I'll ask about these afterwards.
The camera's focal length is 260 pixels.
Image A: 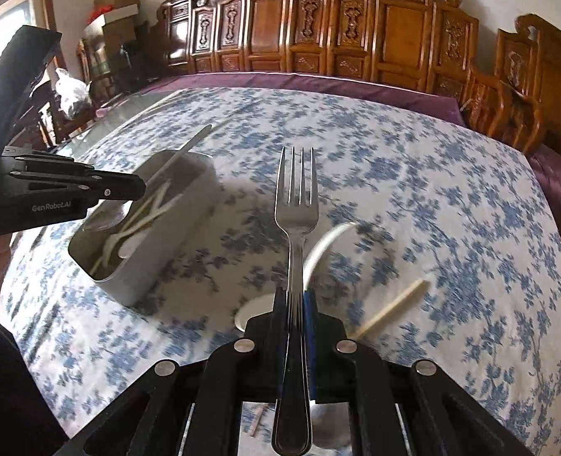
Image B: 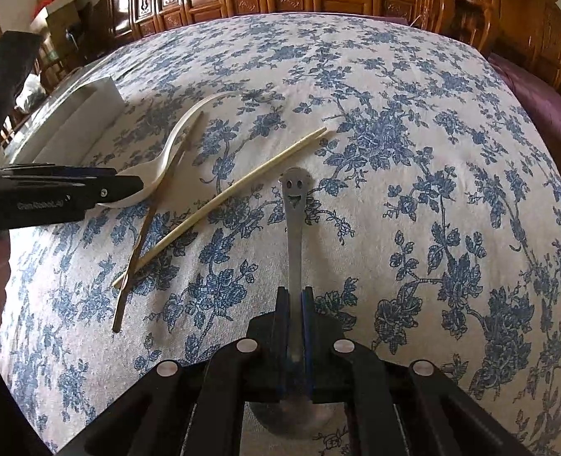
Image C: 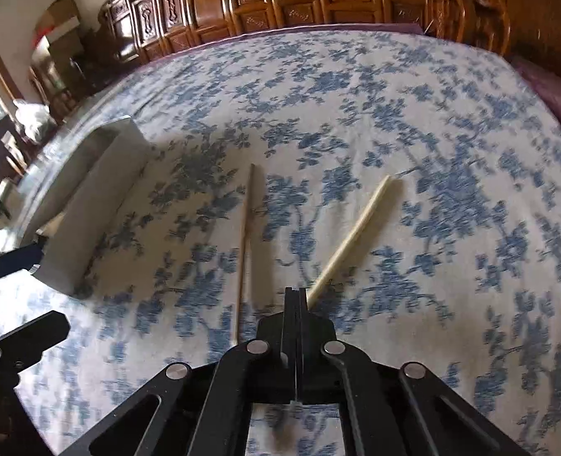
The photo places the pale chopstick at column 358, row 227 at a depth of 16.2 cm.
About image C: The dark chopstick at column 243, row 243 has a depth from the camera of 17.7 cm.
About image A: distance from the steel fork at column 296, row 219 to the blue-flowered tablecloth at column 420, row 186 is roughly 25.7 cm
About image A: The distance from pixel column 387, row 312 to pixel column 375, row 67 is 117.1 cm.
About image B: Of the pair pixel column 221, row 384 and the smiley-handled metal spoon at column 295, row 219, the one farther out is the smiley-handled metal spoon at column 295, row 219.
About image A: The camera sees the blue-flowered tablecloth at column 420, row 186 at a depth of 32.7 cm.
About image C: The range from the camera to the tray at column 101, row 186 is 21.2 cm.
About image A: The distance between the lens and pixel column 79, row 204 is 11.4 cm.
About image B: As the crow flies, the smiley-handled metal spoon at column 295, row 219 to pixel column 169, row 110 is 20.9 cm.
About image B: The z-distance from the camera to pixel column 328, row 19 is 40.2 cm.
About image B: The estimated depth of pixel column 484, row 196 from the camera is 14.6 cm.
